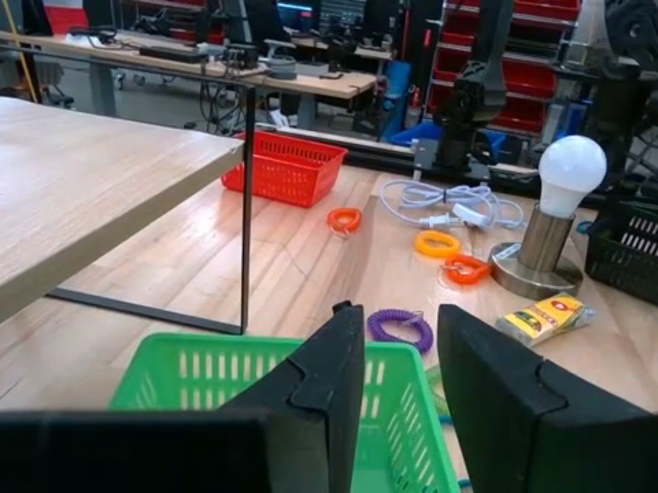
Input: State the lateral offset of the yellow printed packet with respect to the gripper tips. (in centimetres) Format: JSON Use signs: + is right.
Output: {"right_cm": 16.2}
Input: How much left-right adjustment before the fingers are lined up with the green basket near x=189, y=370 (centimetres)? Format: JSON Use signs: + is right.
Output: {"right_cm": -10.9}
Input: Would the hand remain short of the yellow printed packet following a 34 centimetres forward move along its axis? Format: JSON
Output: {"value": false}
Input: If we only count the gripper's forward direction, how far is the green basket from the fingertips (centimetres)? Format: JSON
Output: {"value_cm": 11.6}
